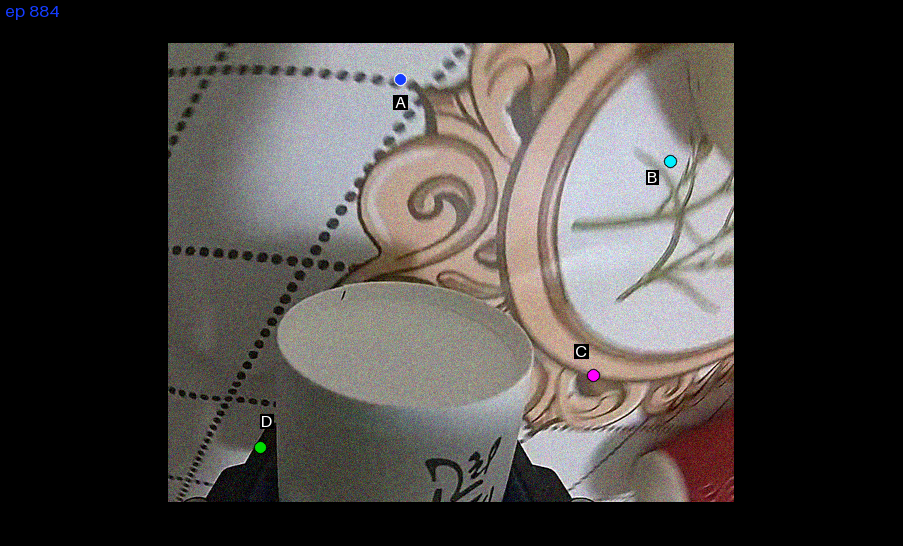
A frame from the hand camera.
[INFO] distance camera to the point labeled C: 13.3 centimetres
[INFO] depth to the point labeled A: 8.9 centimetres
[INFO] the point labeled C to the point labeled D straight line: 11.3 centimetres
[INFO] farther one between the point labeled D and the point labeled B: the point labeled B
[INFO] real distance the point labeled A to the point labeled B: 8.7 centimetres
